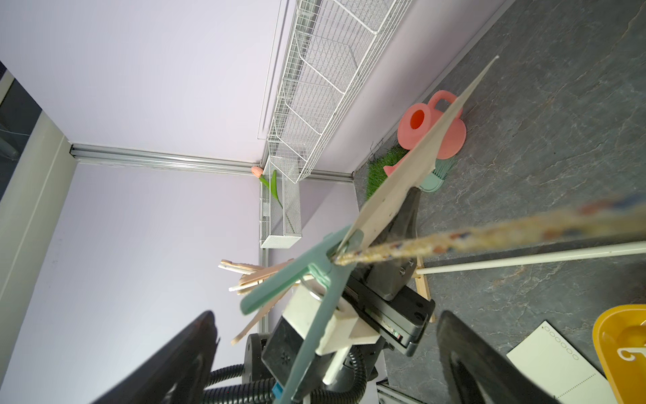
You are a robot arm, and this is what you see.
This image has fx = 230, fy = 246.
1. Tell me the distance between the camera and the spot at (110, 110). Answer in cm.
60.4
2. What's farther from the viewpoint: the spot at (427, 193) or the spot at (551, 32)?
spot at (427, 193)
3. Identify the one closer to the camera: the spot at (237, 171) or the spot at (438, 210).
spot at (438, 210)
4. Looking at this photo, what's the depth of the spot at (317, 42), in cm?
49.2
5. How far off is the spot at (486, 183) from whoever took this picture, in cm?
46.5
